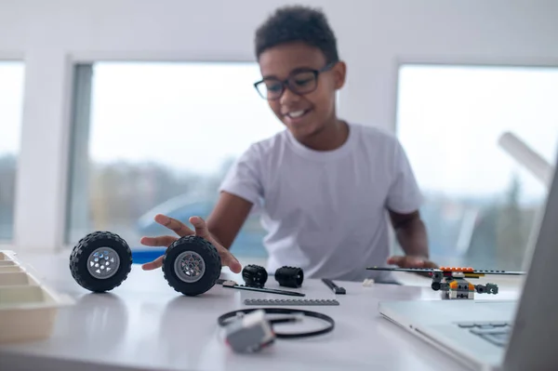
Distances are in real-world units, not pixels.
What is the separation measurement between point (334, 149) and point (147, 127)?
146 cm

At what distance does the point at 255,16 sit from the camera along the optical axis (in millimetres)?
2539

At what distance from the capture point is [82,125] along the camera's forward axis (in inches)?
110

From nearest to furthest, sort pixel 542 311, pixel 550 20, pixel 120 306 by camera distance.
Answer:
pixel 542 311 < pixel 120 306 < pixel 550 20

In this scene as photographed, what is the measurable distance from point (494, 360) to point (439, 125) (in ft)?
7.33

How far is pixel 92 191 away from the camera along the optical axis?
2.78 meters

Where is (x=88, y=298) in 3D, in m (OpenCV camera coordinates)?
(-0.29, 0.17, 0.70)

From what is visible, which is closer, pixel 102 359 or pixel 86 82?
pixel 102 359

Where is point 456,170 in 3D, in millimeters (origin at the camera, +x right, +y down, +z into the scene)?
(952, -80, 2443)

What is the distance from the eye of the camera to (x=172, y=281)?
0.75 metres

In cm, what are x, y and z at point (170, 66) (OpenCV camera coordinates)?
(-63, -70, 266)

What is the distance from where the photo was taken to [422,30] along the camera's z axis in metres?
2.43

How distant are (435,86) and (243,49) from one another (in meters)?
1.08

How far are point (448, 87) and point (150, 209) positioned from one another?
1834mm

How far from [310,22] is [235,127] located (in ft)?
3.72

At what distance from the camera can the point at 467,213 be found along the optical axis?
2.44 meters

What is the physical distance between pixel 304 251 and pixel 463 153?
53.3 inches

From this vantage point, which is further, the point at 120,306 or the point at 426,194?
the point at 426,194

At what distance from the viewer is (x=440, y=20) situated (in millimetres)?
2424

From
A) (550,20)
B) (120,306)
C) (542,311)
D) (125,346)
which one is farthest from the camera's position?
(550,20)

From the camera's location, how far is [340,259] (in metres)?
1.49

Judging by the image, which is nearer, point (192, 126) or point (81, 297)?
point (81, 297)

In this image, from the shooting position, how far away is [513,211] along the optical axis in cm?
241
